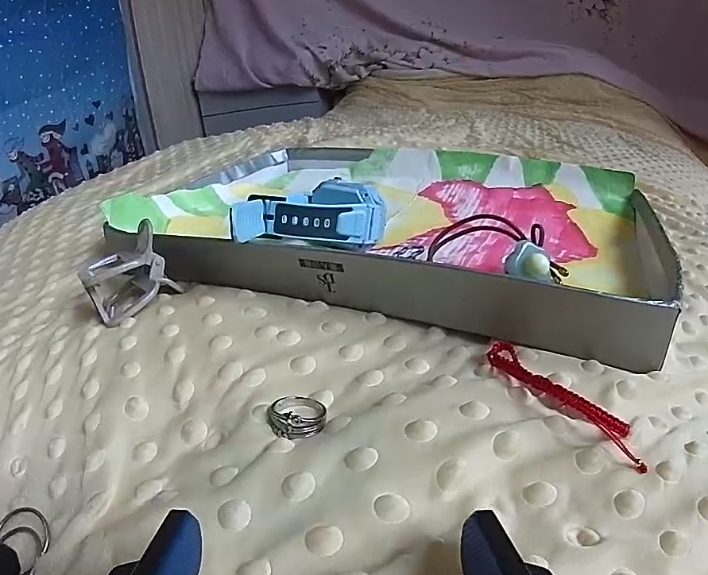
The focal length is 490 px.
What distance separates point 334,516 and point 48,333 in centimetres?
20.2

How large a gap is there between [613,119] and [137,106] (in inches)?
47.14

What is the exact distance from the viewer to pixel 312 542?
0.123 meters

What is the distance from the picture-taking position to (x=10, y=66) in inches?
31.09

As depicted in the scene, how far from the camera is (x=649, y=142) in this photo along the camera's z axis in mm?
725

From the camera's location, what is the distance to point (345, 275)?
0.229 meters

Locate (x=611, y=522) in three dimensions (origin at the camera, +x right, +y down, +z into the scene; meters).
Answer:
(0.078, 0.064, 0.117)

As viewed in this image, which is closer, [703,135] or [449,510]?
[449,510]

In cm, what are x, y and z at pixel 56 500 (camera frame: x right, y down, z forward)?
(-11.1, 7.4, 14.4)

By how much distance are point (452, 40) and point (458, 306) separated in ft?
4.359

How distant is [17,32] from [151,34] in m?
0.529

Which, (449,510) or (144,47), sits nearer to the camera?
(449,510)

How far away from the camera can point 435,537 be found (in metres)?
0.121

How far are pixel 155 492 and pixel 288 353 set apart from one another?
0.085 metres

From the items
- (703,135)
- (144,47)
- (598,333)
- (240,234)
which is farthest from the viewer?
(144,47)

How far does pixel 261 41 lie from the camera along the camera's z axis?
1382mm

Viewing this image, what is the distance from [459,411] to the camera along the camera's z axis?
6.44 inches

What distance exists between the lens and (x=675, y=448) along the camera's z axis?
14.1 centimetres

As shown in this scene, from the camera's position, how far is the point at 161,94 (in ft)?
4.454

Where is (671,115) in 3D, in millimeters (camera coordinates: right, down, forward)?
(835, -509, 1053)

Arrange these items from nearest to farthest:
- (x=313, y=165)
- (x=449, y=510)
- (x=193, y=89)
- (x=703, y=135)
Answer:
1. (x=449, y=510)
2. (x=313, y=165)
3. (x=703, y=135)
4. (x=193, y=89)

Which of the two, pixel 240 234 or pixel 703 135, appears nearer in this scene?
pixel 240 234

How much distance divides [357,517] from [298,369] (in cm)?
7.9
